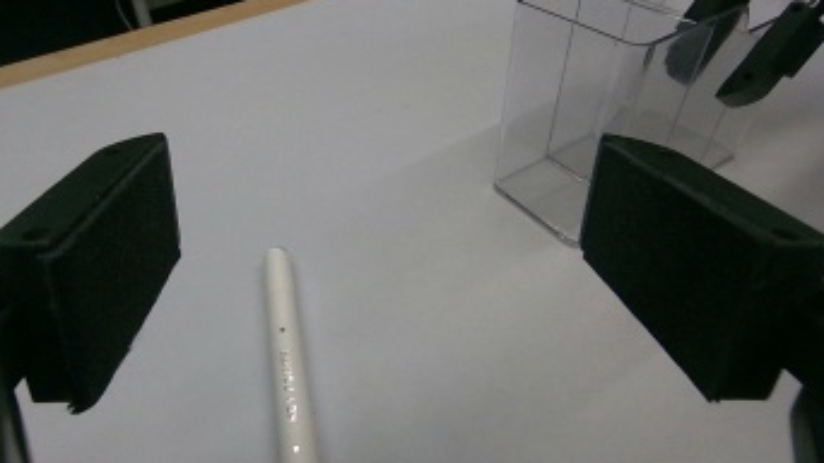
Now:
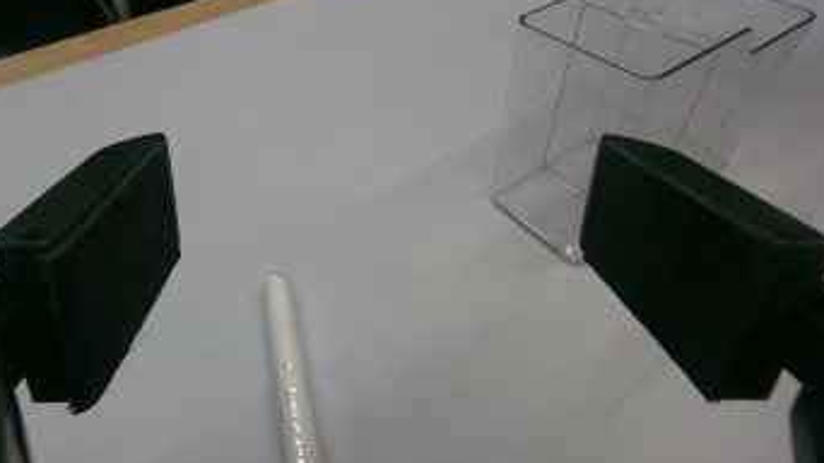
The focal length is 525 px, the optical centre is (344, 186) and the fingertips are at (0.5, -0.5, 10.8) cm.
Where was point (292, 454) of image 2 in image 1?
[287, 440]
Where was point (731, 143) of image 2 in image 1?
[733, 132]
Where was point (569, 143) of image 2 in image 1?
[572, 135]
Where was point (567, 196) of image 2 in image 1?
[570, 183]
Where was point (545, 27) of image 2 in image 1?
[545, 5]
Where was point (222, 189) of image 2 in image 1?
[228, 175]
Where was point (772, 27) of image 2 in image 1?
[772, 11]
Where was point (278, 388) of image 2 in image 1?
[273, 354]
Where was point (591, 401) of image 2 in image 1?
[587, 377]
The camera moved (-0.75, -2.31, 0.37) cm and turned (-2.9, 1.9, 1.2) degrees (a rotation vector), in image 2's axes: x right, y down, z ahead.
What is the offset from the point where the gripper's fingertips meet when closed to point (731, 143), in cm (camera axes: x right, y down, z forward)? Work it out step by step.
Match in image 1: (733, 132)
Lens distortion: small
With the camera's turn undone = (733, 132) rotated by (2.9, -1.9, -1.2) degrees = (708, 99)
Parallax in y = 99 - 143 = -44 px
Pixels from centre = 99 - 186 = -87 px
Depth = (focal length * move down - pixels from centre * move ahead) / parallax = (525 * (-2.31) - (-87) * 0.37) / (-44) = (-1212.75 - (-32.19)) / (-44) = -1180.56 / (-44) = 26.8 cm
Right of the camera ~ 20.0 cm
Down from the camera ~ -2.2 cm
From the fingertips = (right, down, depth) - fingertips = (20.0, -2.2, 26.8) - (0.5, -0.5, 10.8) = (19.5, -1.7, 16.0) cm
Between the fingers? no
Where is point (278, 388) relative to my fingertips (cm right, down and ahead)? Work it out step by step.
Match in image 1: (273, 354)
Lens distortion: small
With the camera's turn undone = (273, 354) rotated by (2.9, -1.9, -1.2) degrees = (260, 327)
Parallax in y = 327 - 388 = -61 px
Pixels from centre = 327 - 186 = 141 px
Depth = (focal length * move down - pixels from centre * move ahead) / parallax = (525 * (-2.31) - 141 * 0.37) / (-61) = (-1212.75 - 52.17) / (-61) = -1264.92 / (-61) = 20.7 cm
Right of the camera = (x - centre x) * depth / focal length = (278 - 344) * 20.7 / 525 = -2.6 cm
Down from the camera = (y - centre y) * depth / focal length = (388 - 186) * 20.7 / 525 = 8.0 cm
From the fingertips = (right, down, depth) - fingertips = (-2.6, 8.0, 20.7) - (0.5, -0.5, 10.8) = (-3.1, 8.5, 9.9) cm
Between the fingers? no
